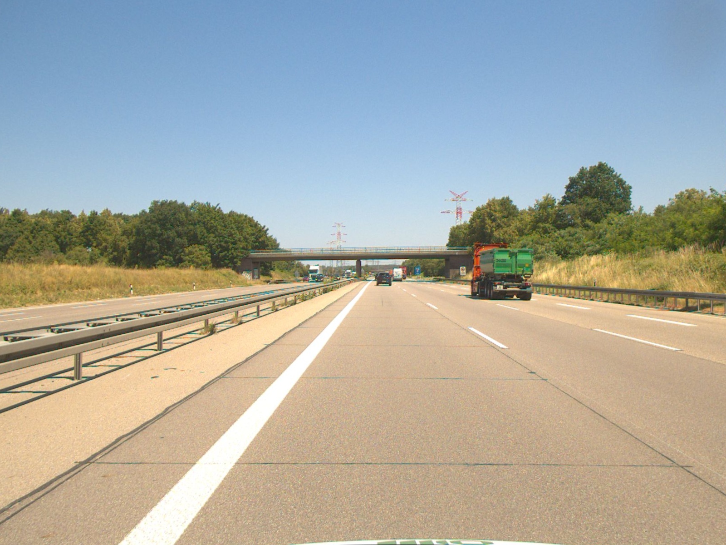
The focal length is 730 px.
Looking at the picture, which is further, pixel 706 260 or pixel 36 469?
pixel 706 260

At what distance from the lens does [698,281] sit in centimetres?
3701

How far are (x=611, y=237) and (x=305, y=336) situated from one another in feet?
196

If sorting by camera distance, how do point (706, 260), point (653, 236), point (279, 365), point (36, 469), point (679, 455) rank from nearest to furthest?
1. point (36, 469)
2. point (679, 455)
3. point (279, 365)
4. point (706, 260)
5. point (653, 236)

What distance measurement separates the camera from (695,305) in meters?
34.0

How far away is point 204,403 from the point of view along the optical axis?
28.5 ft

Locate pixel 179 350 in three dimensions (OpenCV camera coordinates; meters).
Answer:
(-3.62, 1.47, 14.62)

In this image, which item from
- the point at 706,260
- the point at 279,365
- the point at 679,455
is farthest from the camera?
the point at 706,260

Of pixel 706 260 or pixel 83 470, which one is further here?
pixel 706 260

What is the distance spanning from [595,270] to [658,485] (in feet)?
179

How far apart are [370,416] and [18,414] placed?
3.79 metres

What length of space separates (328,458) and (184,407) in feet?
9.57

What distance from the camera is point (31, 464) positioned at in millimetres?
5980

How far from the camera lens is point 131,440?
6.71m

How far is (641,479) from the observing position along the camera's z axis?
216 inches

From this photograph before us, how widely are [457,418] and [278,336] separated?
34.8ft

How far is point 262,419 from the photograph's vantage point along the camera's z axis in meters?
7.70

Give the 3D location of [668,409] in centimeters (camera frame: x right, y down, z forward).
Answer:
(353, 151, 831)

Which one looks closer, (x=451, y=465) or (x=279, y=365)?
(x=451, y=465)

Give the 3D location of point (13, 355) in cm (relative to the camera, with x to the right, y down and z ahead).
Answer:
(-377, 86, 812)

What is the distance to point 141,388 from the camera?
9.80 m

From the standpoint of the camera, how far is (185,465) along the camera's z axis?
5.88m

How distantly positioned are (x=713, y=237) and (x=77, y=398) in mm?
45586
